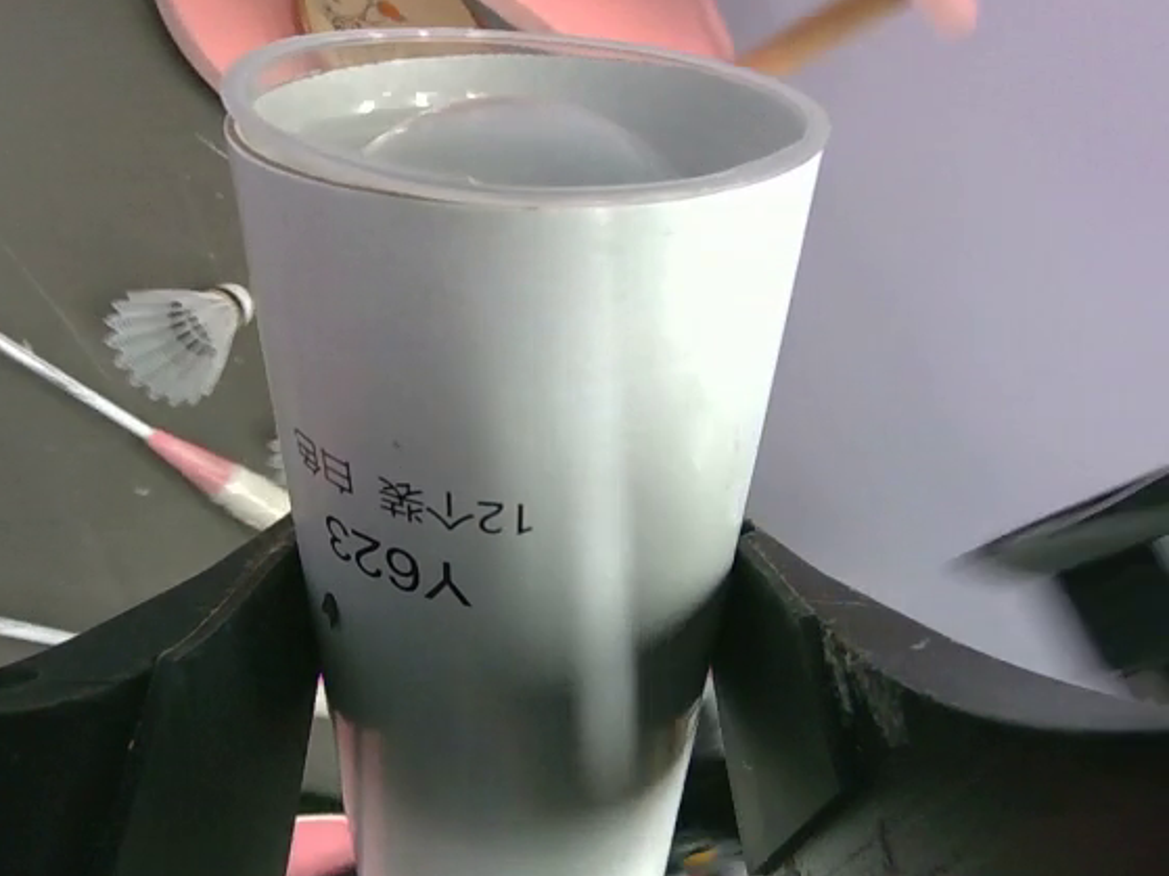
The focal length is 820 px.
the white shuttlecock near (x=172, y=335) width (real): 0.060 m
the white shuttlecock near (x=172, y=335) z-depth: 0.422 m
